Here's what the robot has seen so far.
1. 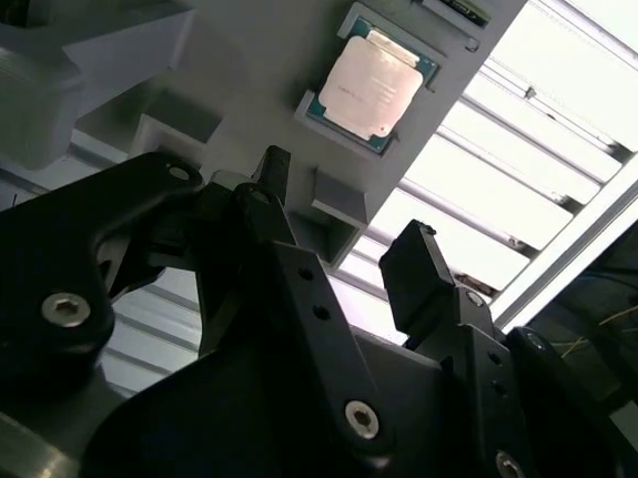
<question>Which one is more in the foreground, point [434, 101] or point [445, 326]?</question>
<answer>Point [445, 326]</answer>
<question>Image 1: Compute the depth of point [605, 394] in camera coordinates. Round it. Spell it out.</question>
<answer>One hundred fifty-six centimetres</answer>
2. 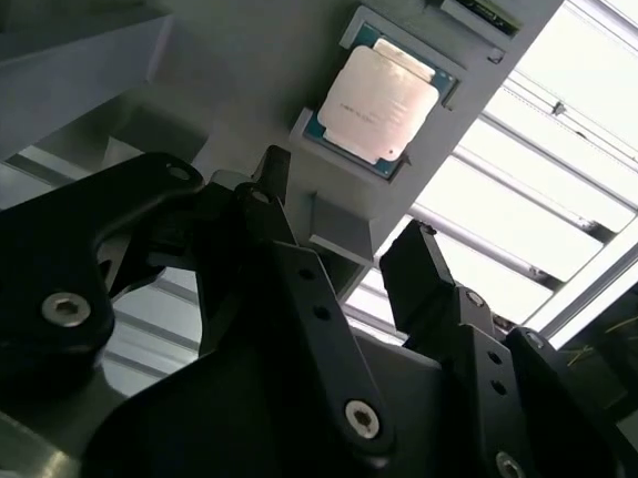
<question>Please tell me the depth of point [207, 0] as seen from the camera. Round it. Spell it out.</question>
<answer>Eighteen centimetres</answer>
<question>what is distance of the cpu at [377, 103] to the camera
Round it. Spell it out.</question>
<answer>Nineteen centimetres</answer>
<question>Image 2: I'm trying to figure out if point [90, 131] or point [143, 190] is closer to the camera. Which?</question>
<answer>Point [143, 190]</answer>
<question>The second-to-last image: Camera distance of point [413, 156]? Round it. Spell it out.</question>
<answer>Twenty-five centimetres</answer>
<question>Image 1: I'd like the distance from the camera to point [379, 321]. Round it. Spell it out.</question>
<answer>Thirty-three centimetres</answer>
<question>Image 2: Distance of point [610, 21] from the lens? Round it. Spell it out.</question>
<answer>Nineteen centimetres</answer>
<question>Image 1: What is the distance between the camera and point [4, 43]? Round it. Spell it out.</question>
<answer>Ten centimetres</answer>
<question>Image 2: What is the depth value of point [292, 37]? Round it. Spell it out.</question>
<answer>Nineteen centimetres</answer>
